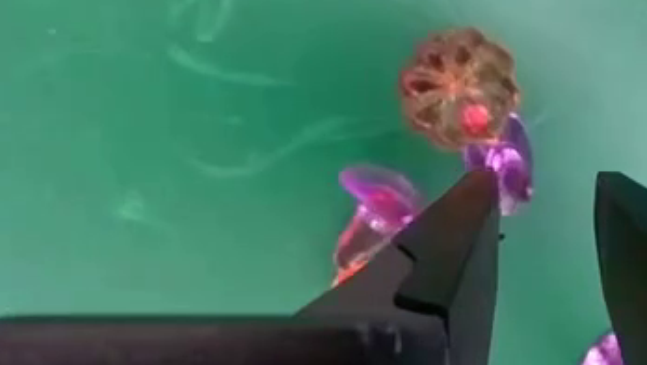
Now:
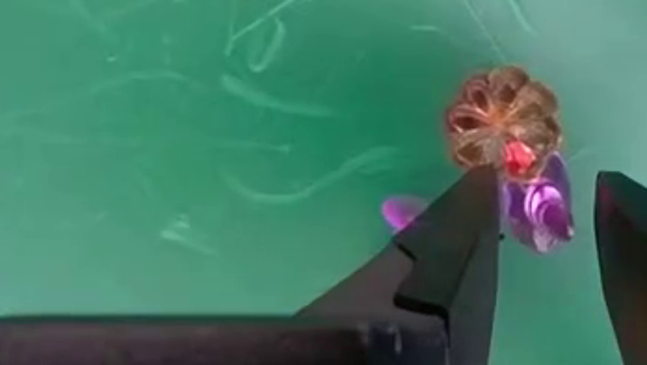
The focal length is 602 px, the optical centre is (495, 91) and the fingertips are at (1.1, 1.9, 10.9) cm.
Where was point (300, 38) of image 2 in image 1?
[248, 5]
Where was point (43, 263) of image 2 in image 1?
out of view
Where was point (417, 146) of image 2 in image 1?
[373, 112]
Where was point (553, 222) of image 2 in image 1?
[513, 185]
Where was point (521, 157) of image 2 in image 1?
[478, 119]
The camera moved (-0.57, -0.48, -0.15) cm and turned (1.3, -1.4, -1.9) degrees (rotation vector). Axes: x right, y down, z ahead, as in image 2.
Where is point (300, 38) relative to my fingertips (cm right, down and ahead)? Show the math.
Same point in image 1: (248, 5)
Lens distortion: small
Corrected for the turn = (248, 5) rotated by (-1.3, 1.4, 1.9) degrees = (268, 12)
Parallax in x = 268 - 300 = -32 px
Pixels from centre = 268 - 495 = -227 px
Depth = (focal length * move right - pixels from centre * move ahead) / parallax = (602 * (-0.57) - (-227) * (-0.15)) / (-32) = (-343.14 - 34.05) / (-32) = -377.19 / (-32) = 11.8 cm
Right of the camera = (x - centre x) * depth / focal length = (300 - 495) * 11.8 / 602 = -3.8 cm
Down from the camera = (y - centre y) * depth / focal length = (38 - 91) * 11.8 / 602 = -1.0 cm
Offset = (right, down, depth) - fingertips = (-3.8, -1.0, 11.8) - (1.1, 1.9, 10.9) = (-4.9, -2.9, 0.9) cm
Would the fingertips close on that exact spot? no
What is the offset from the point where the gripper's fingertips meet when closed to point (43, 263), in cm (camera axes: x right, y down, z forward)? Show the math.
Same point in image 1: out of view, so can't triangulate
Depth ~ 11.4 cm
Right of the camera = (x - centre x) * depth / focal length = (43 - 495) * 11.4 / 602 = -8.6 cm
Down from the camera = (y - centre y) * depth / focal length = (263 - 91) * 11.4 / 602 = 3.3 cm
Offset = (right, down, depth) - fingertips = (-8.6, 3.3, 11.4) - (1.1, 1.9, 10.9) = (-9.7, 1.4, 0.5) cm
Would the fingertips close on that exact spot? no
